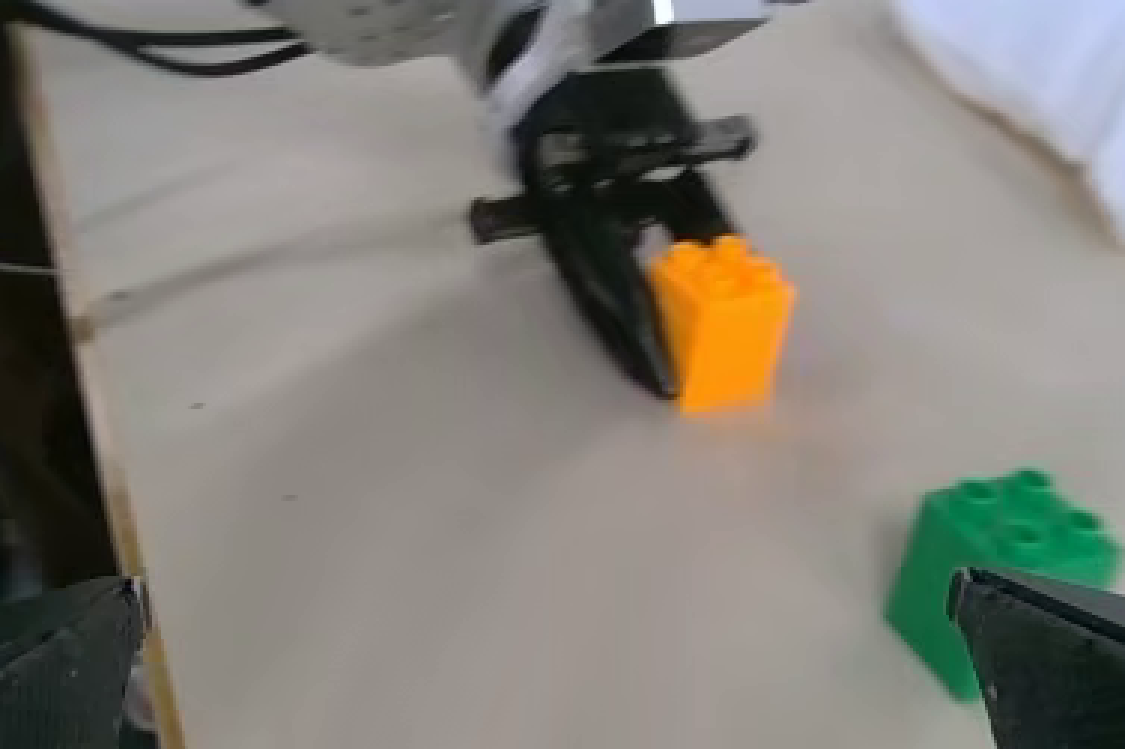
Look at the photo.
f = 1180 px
Prompt: If you removed whichever of the green cube @ (1013, 520) or the orange-yellow cube @ (729, 302) is further left in the image, which would remain?
Response: The green cube

Prompt: In a top-to-bottom list of what's in the photo, would the green cube @ (1013, 520) be placed after the orange-yellow cube @ (729, 302)?
Response: Yes

Prompt: Suppose a calibration error shifted a marker from the orange-yellow cube @ (729, 302) to the green cube @ (1013, 520). In which direction is the shift, right or left?
Response: Right

